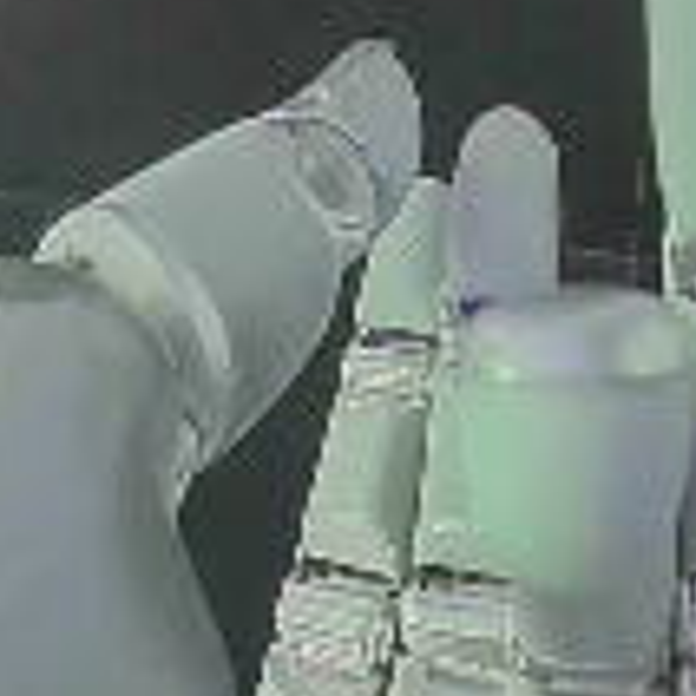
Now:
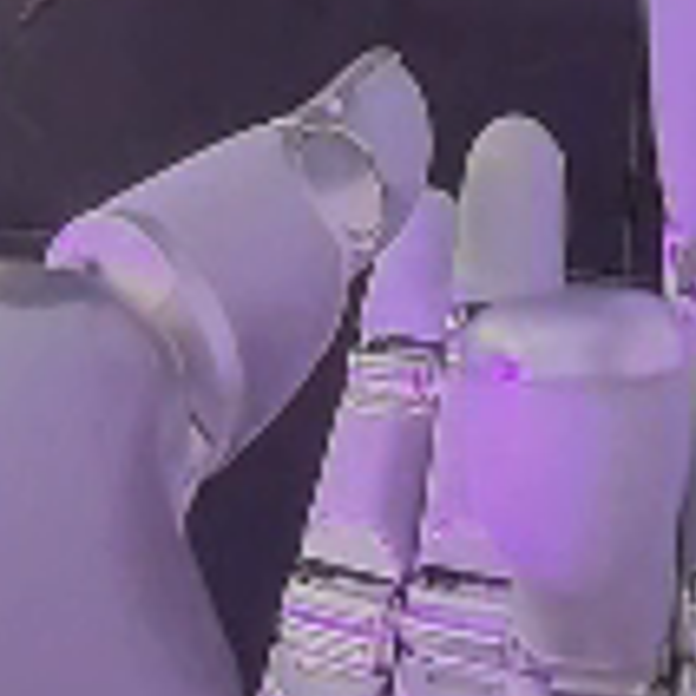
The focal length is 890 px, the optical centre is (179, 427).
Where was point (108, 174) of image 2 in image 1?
[110, 152]
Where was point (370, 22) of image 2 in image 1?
[376, 3]
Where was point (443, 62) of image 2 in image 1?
[441, 51]
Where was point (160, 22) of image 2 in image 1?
out of view
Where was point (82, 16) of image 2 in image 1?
out of view
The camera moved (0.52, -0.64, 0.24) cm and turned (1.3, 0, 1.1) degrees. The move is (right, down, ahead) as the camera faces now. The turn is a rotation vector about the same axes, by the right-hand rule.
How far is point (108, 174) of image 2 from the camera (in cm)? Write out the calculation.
In image 1: (110, 152)
Lens distortion: too large to triangulate
Estimated depth ~ 88.6 cm
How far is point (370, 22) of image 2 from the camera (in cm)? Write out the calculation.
In image 1: (376, 3)
Lens distortion: too large to triangulate
Estimated depth ~ 81.4 cm
